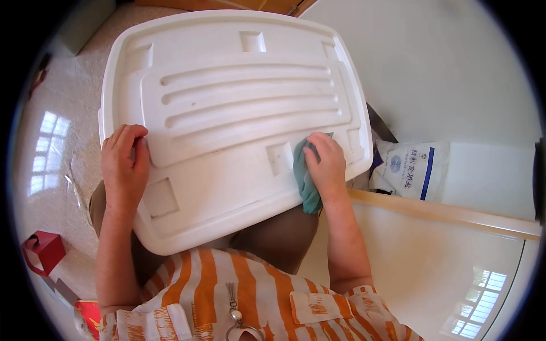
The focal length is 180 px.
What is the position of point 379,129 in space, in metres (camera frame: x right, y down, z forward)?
(0.652, -0.344, 0.988)

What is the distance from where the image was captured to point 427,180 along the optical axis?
0.733 metres

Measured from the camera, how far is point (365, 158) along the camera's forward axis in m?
0.438

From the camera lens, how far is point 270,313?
147 millimetres

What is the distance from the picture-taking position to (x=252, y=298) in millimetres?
162

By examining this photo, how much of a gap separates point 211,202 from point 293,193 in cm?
14.9

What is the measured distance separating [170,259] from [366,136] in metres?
0.543

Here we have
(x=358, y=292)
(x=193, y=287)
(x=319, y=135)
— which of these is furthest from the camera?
(x=319, y=135)

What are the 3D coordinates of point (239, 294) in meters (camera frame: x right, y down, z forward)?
(-0.047, 0.126, 0.162)

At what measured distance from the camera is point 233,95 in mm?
263

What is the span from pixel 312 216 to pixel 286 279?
18.9 cm

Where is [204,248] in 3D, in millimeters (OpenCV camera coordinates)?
(-133, 117, 268)

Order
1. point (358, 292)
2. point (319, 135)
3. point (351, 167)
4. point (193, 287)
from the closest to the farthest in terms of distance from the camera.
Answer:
point (193, 287)
point (358, 292)
point (319, 135)
point (351, 167)

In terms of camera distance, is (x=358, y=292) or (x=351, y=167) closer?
(x=358, y=292)

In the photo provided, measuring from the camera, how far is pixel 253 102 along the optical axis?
0.285 metres

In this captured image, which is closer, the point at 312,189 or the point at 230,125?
the point at 230,125

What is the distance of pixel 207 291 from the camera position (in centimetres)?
15.0

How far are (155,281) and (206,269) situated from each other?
0.422ft

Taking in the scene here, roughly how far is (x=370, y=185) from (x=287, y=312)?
1.055 metres

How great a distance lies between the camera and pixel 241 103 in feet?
0.901

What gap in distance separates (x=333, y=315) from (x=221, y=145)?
11.49 inches

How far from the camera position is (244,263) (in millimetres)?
247
